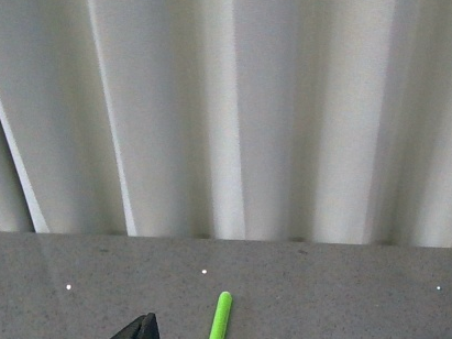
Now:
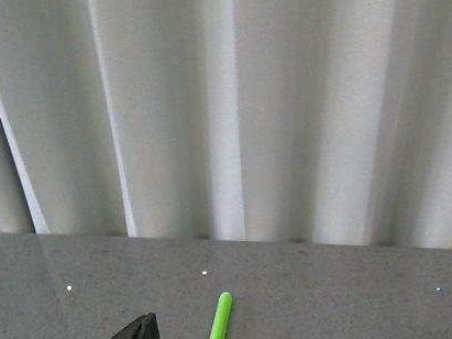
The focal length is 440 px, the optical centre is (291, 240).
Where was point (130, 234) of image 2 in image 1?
[129, 234]
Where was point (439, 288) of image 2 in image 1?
[439, 287]
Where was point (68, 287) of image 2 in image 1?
[68, 286]
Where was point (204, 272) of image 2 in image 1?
[203, 271]
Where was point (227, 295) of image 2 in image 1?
[226, 294]
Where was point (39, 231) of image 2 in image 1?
[38, 230]
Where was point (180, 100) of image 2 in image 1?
[180, 99]
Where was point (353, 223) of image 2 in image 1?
[353, 223]
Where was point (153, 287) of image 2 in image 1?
[153, 287]
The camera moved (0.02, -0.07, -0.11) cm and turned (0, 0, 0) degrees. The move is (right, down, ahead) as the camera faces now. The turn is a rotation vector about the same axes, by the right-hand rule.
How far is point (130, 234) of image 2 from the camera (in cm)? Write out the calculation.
Match in image 1: (129, 234)
Lens distortion: small
With the camera's turn undone = (129, 234) rotated by (0, 0, 0) degrees = (129, 234)
Disparity in x = 129 - 130 = -1 px, too small to triangulate
Estimated depth: about 66.1 cm
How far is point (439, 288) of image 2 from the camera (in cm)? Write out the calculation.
Match in image 1: (439, 287)
Lens distortion: small
With the camera's turn undone = (439, 287) rotated by (0, 0, 0) degrees = (439, 287)
Disparity in y = 287 - 288 = -1 px, too small to triangulate
Estimated depth: about 58.0 cm
